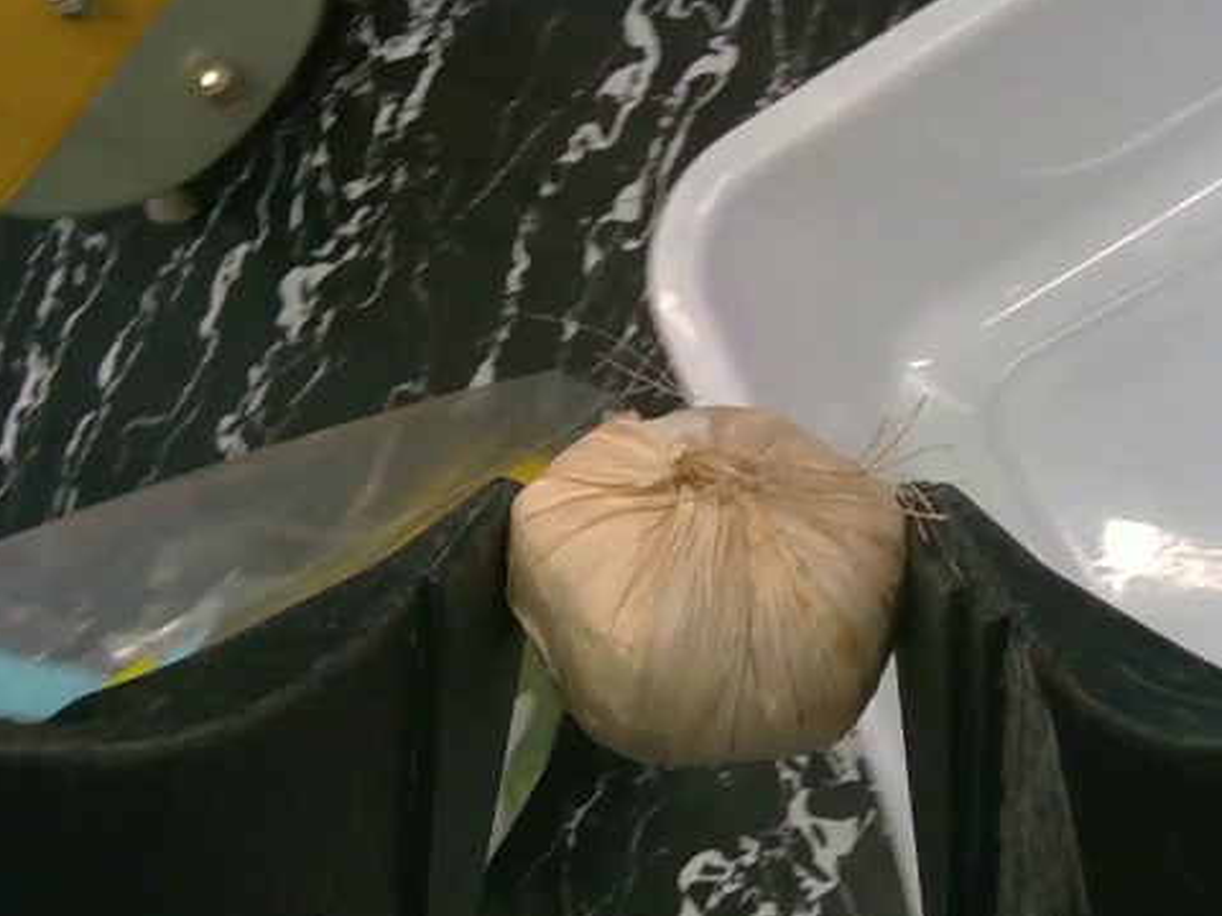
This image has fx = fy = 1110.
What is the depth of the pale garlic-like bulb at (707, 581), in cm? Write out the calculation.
Physical size ≈ 4.0 cm
Edges: (707, 409), (707, 764)
Size in pixels = 764 − 409 = 355 px
Distance = focal length × physical size ÷ size in pixels = 1110 × 4.0 ÷ 355 = 12.5 cm
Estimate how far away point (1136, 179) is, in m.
0.409
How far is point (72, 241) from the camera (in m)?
0.625
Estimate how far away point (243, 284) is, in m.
0.571
